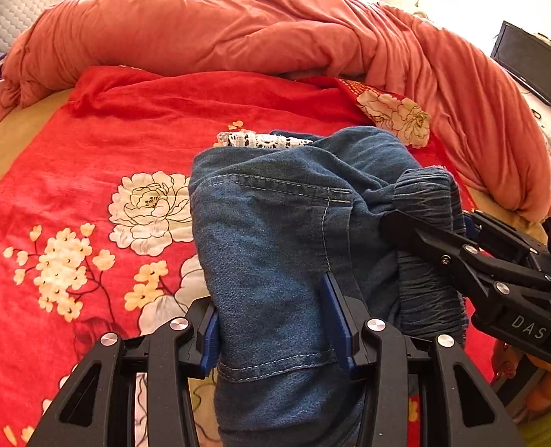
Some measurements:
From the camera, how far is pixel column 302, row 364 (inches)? I'd estimate 3.5in.
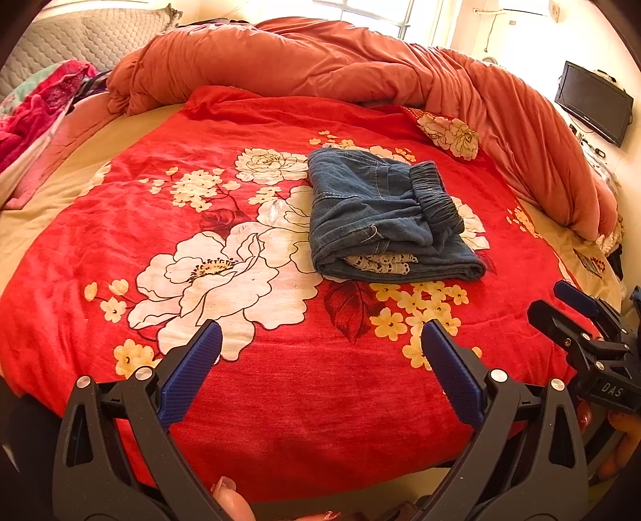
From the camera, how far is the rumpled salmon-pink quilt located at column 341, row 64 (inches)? I'd estimate 19.2in.
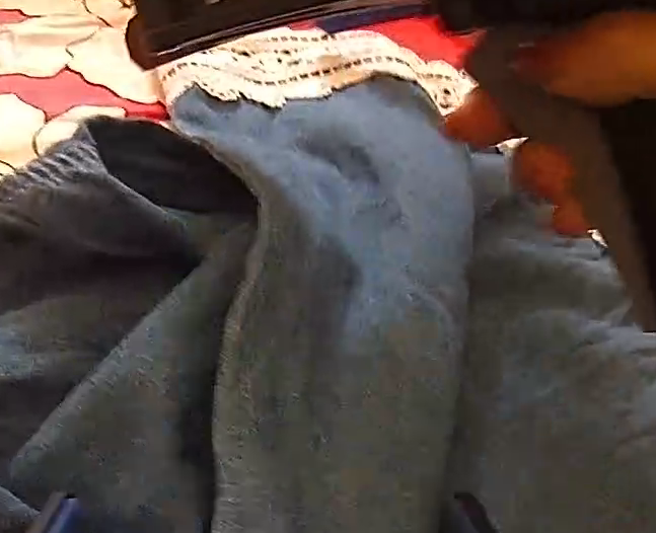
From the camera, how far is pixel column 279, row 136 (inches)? I'd estimate 7.8in.
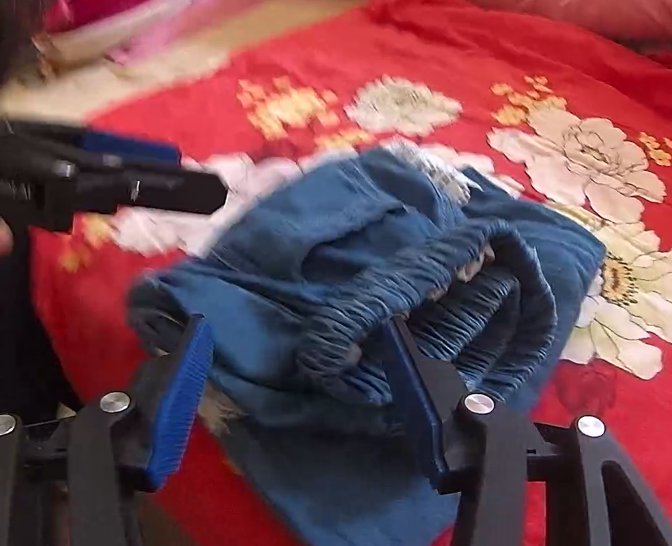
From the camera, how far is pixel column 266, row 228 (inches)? I'd estimate 7.2in.
